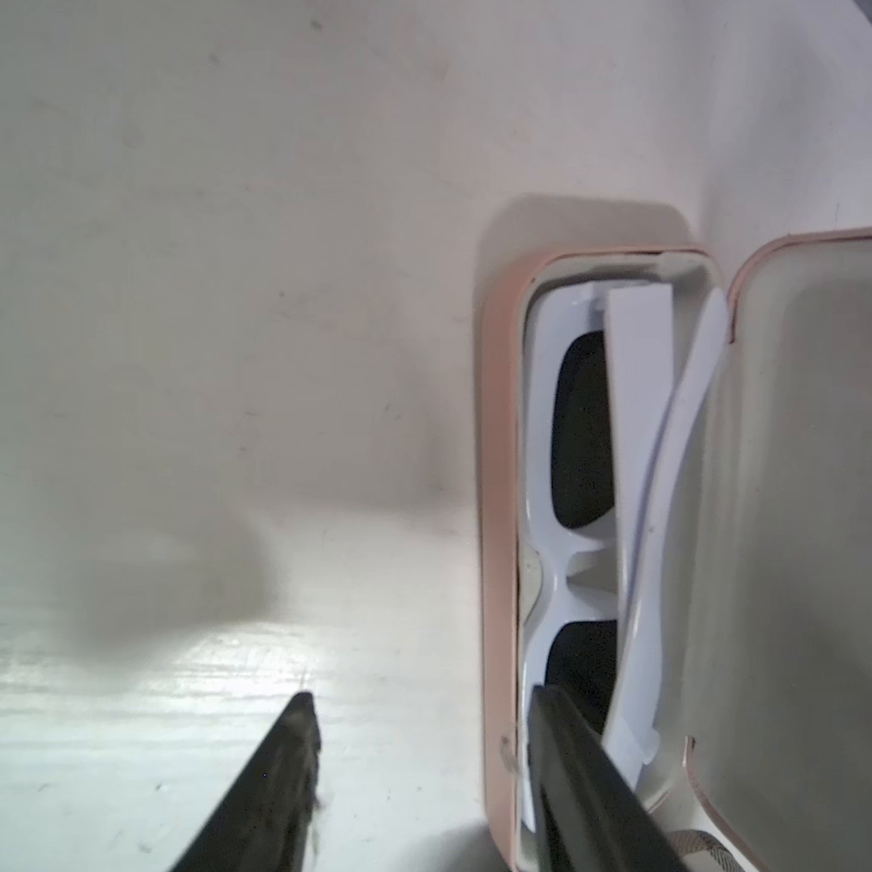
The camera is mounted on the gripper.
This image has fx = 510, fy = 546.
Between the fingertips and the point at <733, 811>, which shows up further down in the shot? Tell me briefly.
The point at <733, 811> is further down in the shot.
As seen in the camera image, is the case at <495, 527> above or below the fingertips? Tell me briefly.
The case at <495, 527> appears above the fingertips in the camera image.
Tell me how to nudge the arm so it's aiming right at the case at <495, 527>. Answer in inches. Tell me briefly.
That's 0.6 inches right and 0.4 inches up.
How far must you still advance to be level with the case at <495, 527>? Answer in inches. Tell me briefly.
Roughly 1.6 inches.
